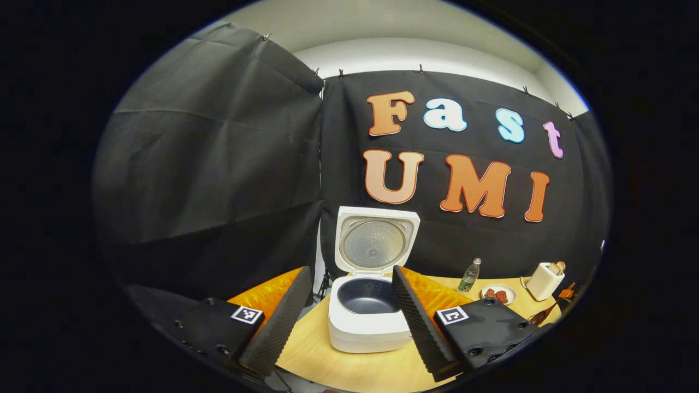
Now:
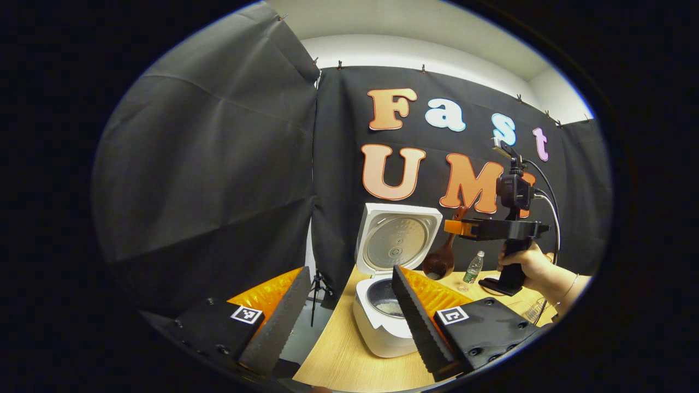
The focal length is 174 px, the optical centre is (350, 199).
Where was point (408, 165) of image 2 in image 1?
[406, 169]
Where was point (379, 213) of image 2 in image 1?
[348, 215]
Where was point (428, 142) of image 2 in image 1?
[428, 144]
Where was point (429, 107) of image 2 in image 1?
[427, 108]
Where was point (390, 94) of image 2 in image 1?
[388, 98]
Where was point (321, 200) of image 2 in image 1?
[329, 204]
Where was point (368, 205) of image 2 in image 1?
[341, 208]
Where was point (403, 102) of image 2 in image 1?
[401, 106]
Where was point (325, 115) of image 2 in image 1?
[330, 125]
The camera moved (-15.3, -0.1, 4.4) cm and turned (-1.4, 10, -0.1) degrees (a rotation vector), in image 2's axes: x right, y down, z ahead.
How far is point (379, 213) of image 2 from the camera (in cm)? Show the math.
Match in image 1: (348, 215)
Lens distortion: small
Without the rotation = (348, 215) rotated by (1.4, -10, 0.1) degrees = (317, 211)
Parallax in x = 317 - 379 = -62 px
Pixels from centre = 317 - 350 = -33 px
Depth = (focal length · move right - pixels from centre · move ahead) / parallax = (174 · (-15.3) - (-33) · 4.4) / (-62) = (-2662.2 - (-145.2)) / (-62) = -2517 / (-62) = 40.6 cm
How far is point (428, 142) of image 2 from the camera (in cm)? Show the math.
Match in image 1: (428, 144)
Lens distortion: too large to triangulate
Estimated depth ≈ 80.6 cm
